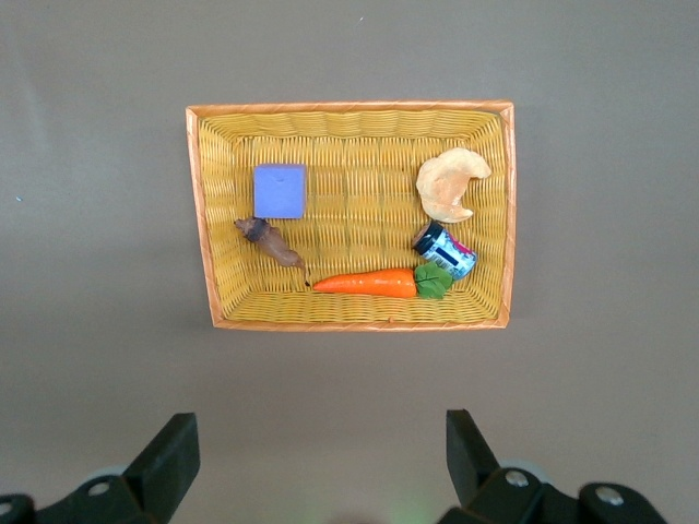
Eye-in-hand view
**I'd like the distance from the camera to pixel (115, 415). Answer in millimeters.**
roughly 660 mm

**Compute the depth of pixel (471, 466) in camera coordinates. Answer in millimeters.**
roughly 117 mm

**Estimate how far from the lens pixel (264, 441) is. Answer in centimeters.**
roughly 66.0 cm

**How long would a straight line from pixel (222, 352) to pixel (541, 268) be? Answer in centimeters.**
roughly 47.8 cm

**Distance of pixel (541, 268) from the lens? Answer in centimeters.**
roughly 58.8 cm

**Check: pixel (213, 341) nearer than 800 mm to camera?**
yes

